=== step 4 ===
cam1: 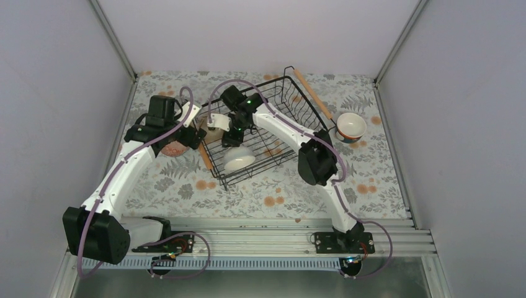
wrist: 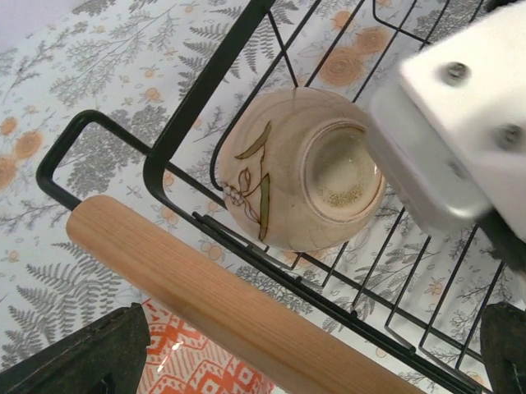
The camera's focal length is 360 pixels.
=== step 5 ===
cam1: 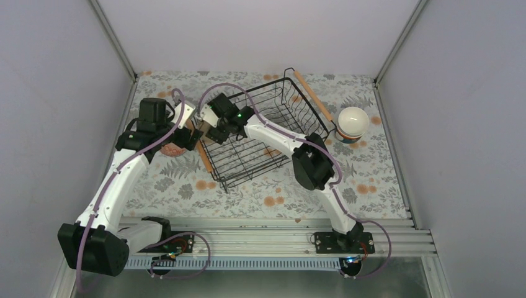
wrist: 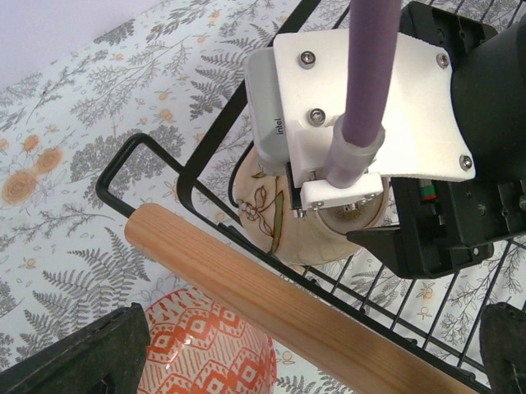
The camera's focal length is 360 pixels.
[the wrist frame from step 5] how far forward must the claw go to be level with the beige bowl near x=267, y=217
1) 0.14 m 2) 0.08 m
1
